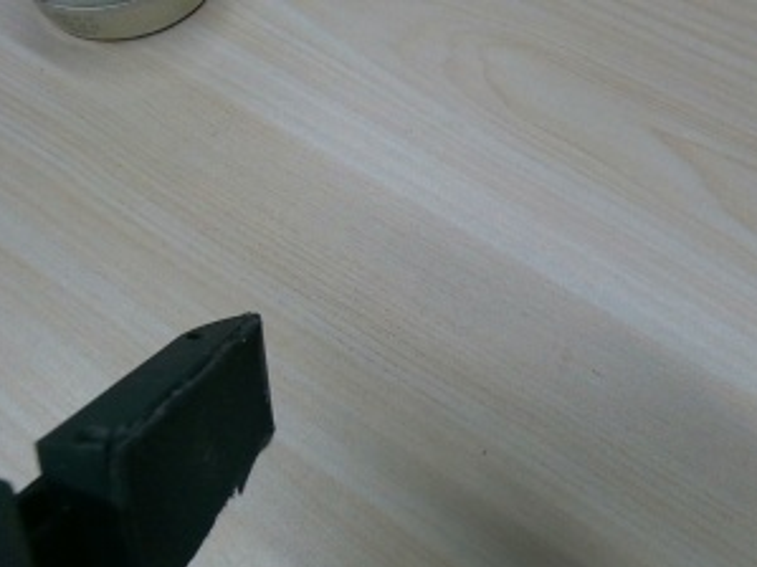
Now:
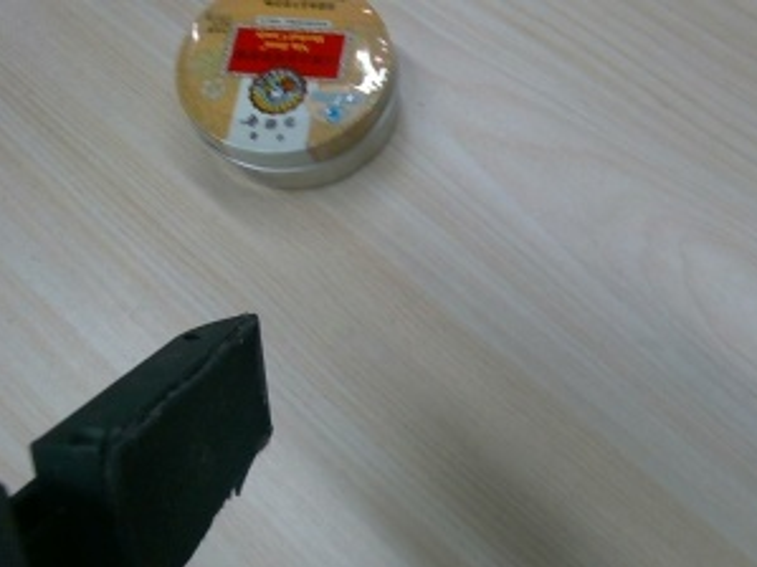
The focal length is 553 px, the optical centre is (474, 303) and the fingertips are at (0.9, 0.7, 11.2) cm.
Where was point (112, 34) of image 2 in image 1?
out of view
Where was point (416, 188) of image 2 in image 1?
[238, 31]
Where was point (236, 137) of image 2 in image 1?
out of view
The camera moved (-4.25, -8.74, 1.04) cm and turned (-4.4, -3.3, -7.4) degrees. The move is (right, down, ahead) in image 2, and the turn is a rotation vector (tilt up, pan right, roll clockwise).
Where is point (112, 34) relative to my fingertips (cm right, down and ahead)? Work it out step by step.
Same point in image 1: out of view, so can't triangulate
Depth by eye ≈ 20.7 cm
Right of the camera ≈ -13.7 cm
Down from the camera ≈ -10.2 cm
From the fingertips = (right, down, depth) - fingertips = (-13.7, -10.2, 20.7) - (0.9, 0.7, 11.2) = (-14.6, -10.9, 9.5) cm
Between the fingers? no
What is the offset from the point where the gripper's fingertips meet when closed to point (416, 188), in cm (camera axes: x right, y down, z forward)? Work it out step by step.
Same point in image 1: (238, 31)
Lens distortion: small
With the camera's turn undone = (238, 31) rotated by (4.4, 3.3, 7.4) degrees = (306, -45)
Disparity in y = -45 - 188 = -233 px
Pixels from centre = -45 - 303 = -348 px
Depth = (focal length * move down - pixels from centre * move ahead) / disparity = (553 * (-8.74) - (-348) * 1.04) / (-233) = (-4833.22 - (-361.92)) / (-233) = -4471.3 / (-233) = 19.2 cm
Right of the camera = (x - centre x) * depth / focal length = (416 - 474) * 19.2 / 553 = -2.0 cm
Down from the camera = (y - centre y) * depth / focal length = (188 - 303) * 19.2 / 553 = -4.0 cm
From the fingertips = (right, down, depth) - fingertips = (-2.0, -4.0, 19.2) - (0.9, 0.7, 11.2) = (-2.9, -4.7, 8.0) cm
Between the fingers? no
